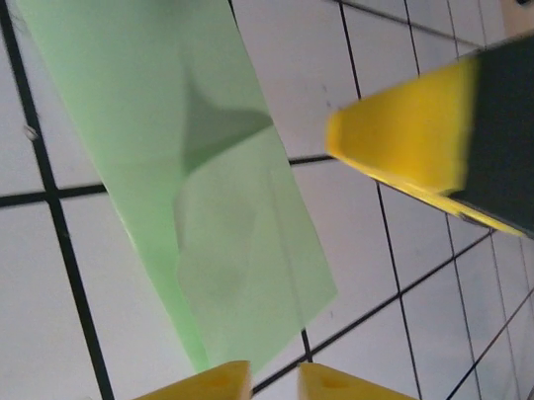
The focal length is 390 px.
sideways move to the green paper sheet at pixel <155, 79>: Left by 1.9 inches.
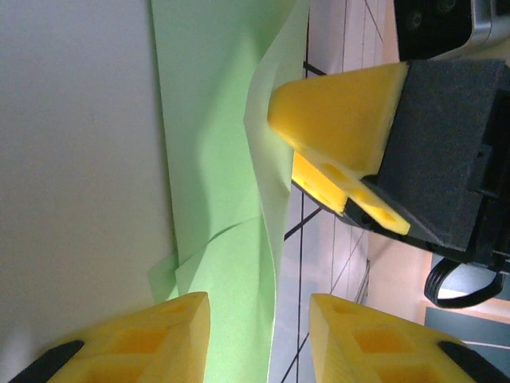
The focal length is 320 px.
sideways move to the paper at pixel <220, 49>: Left by 0.5 inches.
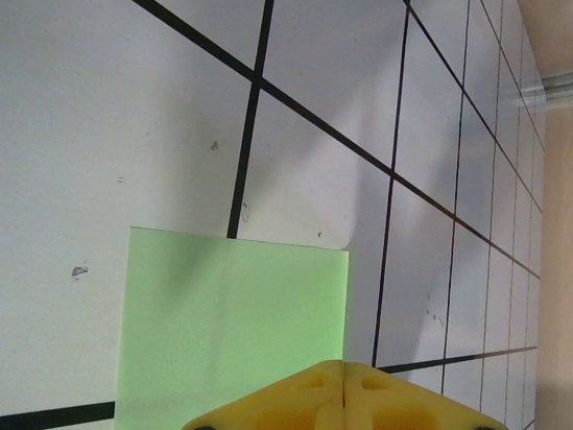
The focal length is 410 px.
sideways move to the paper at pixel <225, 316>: Left by 1.3 inches.
